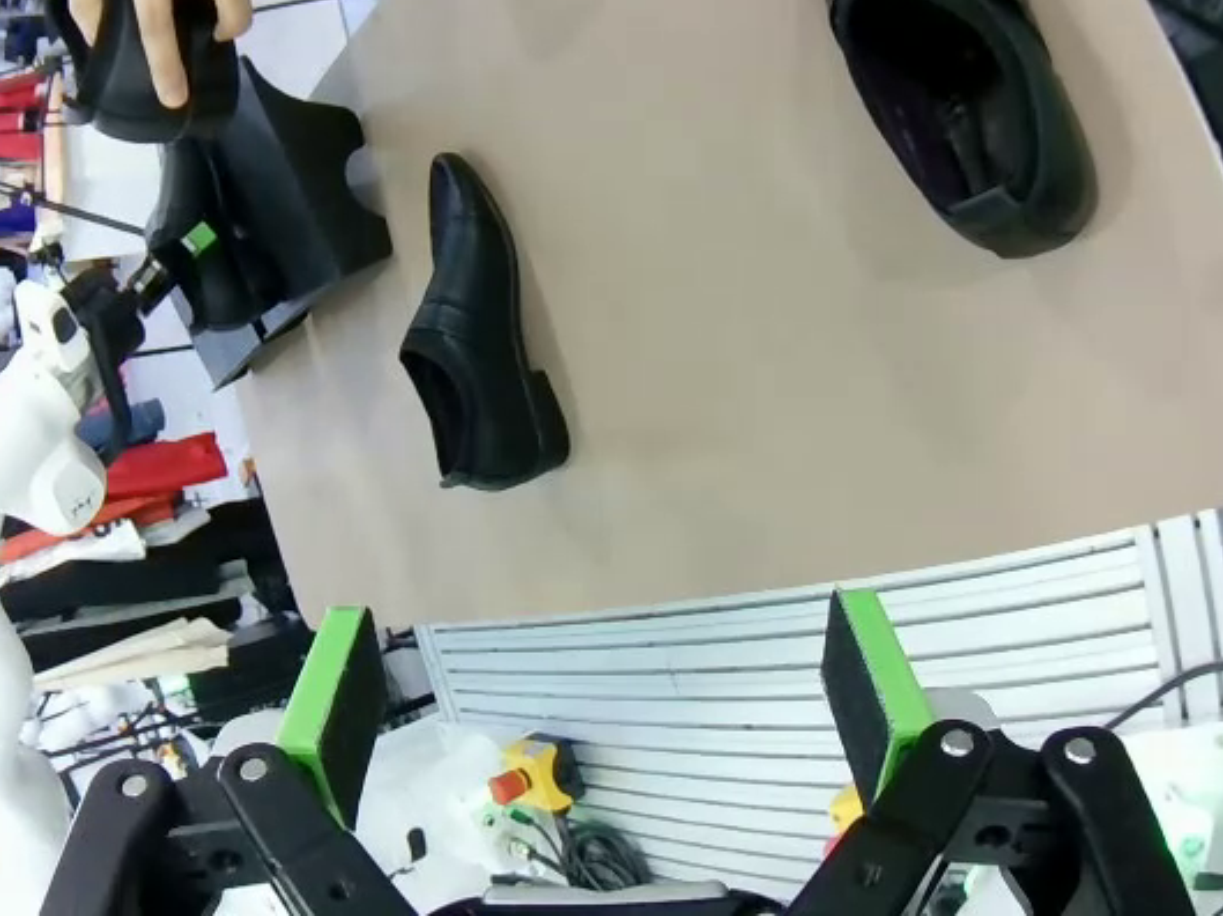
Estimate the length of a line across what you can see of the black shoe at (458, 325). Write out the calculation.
Physical size ≈ 9.1 cm
Edge pixels: (405, 341), (518, 308)
Size in pixels = sqrt((518 - 405)^2 + (341 - 308)^2) = 118 px
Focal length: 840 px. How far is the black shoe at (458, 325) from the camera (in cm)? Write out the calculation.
Distance from the camera = focal length * physical size / size in pixels = 840 * 9.1 / 118 = 64.8 cm
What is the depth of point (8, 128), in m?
3.436
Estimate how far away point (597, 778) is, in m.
0.932
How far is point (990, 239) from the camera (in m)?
0.317
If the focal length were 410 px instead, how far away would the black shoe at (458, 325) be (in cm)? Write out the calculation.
Distance from the camera = focal length * physical size / size in pixels = 410 * 9.1 / 118 = 31.6 cm
